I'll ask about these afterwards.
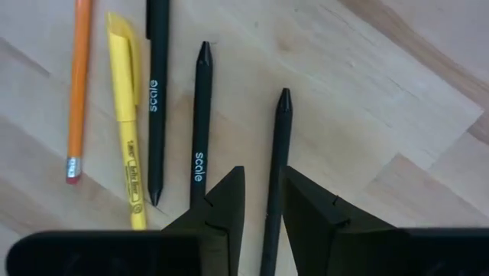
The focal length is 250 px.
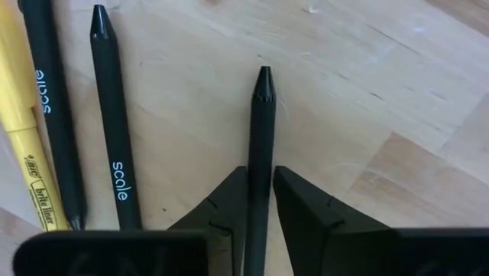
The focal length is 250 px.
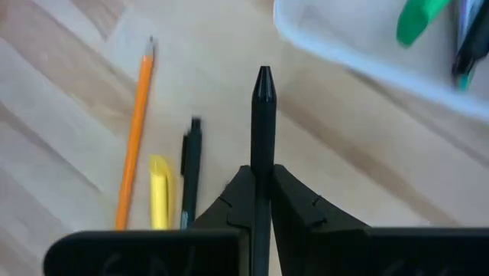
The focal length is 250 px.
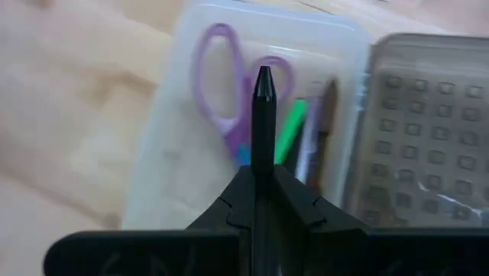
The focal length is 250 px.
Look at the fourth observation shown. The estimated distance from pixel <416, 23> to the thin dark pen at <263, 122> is 7.4 inches.
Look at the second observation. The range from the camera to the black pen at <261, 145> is 4.0 inches.
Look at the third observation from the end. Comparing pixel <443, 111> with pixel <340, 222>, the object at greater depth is pixel <443, 111>.
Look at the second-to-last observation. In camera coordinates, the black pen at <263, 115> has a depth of 3.9 inches.
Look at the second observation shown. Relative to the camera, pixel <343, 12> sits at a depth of 3.6 inches.
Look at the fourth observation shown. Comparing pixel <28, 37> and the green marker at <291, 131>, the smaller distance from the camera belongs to the green marker at <291, 131>.
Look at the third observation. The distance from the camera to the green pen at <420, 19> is 4.9 inches.
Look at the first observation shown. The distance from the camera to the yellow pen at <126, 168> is 6.1 inches.
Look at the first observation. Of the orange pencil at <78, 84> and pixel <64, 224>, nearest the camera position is the orange pencil at <78, 84>.
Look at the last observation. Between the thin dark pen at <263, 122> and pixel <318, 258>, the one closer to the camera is pixel <318, 258>.
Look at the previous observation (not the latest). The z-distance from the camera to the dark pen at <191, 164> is 6.7 inches.
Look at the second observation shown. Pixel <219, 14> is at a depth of 3.8 inches.
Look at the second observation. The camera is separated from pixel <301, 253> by 3.1 inches.
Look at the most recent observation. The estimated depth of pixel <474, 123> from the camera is 7.0 inches.
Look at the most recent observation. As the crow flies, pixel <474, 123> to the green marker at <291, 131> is 5.2 inches.
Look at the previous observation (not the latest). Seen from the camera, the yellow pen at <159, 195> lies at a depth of 6.9 inches.
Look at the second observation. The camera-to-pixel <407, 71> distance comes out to 3.7 inches.
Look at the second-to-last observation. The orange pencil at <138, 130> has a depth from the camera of 7.2 inches.
